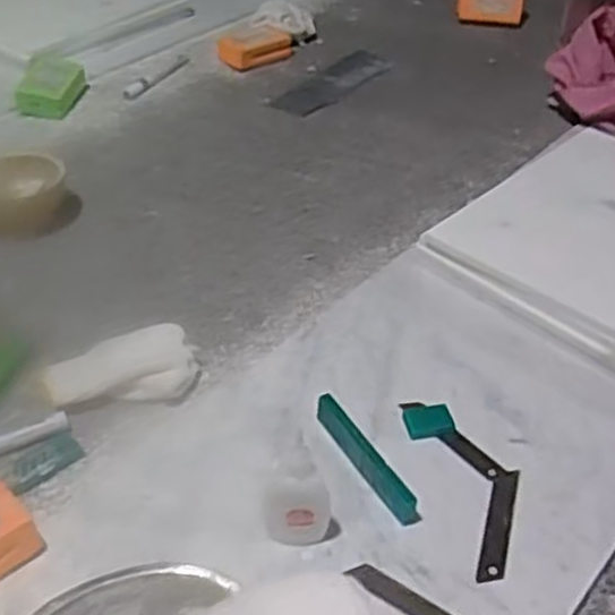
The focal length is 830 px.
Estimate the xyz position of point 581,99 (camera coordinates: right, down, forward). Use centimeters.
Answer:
(32.9, -25.0, 101.4)

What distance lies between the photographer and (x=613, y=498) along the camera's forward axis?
603 millimetres

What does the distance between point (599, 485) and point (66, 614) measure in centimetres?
37.9

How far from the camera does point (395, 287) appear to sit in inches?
30.53

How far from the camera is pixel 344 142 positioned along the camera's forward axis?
0.999 meters

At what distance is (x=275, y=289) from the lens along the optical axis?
789 mm

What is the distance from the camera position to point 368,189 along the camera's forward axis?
3.018 feet

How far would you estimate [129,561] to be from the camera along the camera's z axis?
0.542 m

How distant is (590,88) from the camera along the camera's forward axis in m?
1.018

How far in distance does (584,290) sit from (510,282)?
6.4 centimetres

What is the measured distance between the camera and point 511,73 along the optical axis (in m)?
1.174

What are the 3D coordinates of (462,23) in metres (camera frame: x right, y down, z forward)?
(0.241, -0.442, 1.304)

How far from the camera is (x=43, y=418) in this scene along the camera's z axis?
63.3 centimetres

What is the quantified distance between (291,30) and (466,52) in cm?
25.7

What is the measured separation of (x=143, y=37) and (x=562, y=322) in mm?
775

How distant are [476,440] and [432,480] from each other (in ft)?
0.184

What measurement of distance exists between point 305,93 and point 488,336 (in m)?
0.499

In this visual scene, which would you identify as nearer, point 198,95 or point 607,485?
point 607,485

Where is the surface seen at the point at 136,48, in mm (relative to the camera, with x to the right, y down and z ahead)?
(-244, -369, 1181)

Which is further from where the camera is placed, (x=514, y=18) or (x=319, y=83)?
(x=514, y=18)

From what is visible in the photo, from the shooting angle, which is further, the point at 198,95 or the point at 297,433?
the point at 198,95

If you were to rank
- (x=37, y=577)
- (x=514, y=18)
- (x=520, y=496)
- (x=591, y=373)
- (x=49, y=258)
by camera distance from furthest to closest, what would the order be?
(x=514, y=18) → (x=49, y=258) → (x=591, y=373) → (x=520, y=496) → (x=37, y=577)

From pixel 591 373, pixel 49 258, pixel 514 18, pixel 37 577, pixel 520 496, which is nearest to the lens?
pixel 37 577
